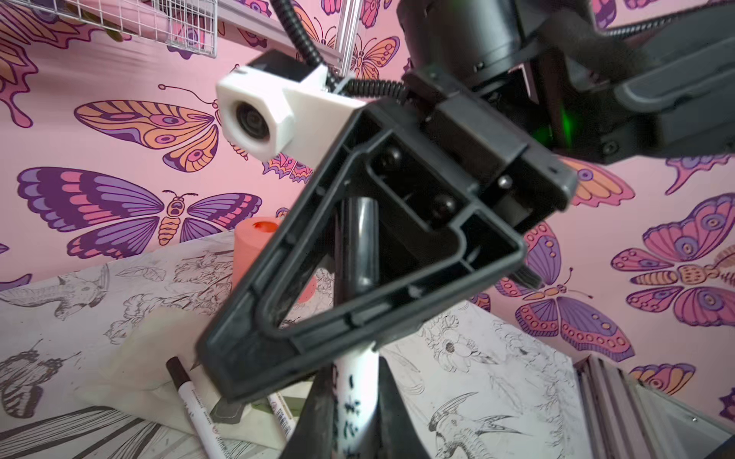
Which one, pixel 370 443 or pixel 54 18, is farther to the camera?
pixel 54 18

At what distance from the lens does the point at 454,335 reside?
0.468 m

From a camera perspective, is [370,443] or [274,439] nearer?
[370,443]

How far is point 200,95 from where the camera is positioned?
460 mm

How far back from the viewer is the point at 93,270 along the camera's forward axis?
40.3cm

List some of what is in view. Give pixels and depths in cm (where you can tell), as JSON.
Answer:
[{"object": "white pen", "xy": [358, 389], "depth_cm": 6.5}, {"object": "black pen cap", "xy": [362, 242]}, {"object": "orange cylinder", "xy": [255, 246]}]

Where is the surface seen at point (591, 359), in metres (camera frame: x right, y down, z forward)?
(0.465, 0.247, 0.501)

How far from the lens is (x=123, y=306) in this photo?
0.361 m

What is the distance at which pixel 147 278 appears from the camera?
0.415 meters

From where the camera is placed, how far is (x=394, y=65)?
0.614 metres

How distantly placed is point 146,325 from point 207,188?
27.6 cm

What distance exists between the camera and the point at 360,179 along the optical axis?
0.080m

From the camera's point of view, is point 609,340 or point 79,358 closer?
point 79,358

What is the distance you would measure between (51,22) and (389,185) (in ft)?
1.569

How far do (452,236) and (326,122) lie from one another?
0.266ft

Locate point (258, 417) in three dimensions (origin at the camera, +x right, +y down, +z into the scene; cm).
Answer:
(-10.1, 19.4, 27.7)

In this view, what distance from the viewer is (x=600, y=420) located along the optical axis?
1.262 ft

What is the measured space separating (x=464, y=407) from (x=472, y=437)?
35mm
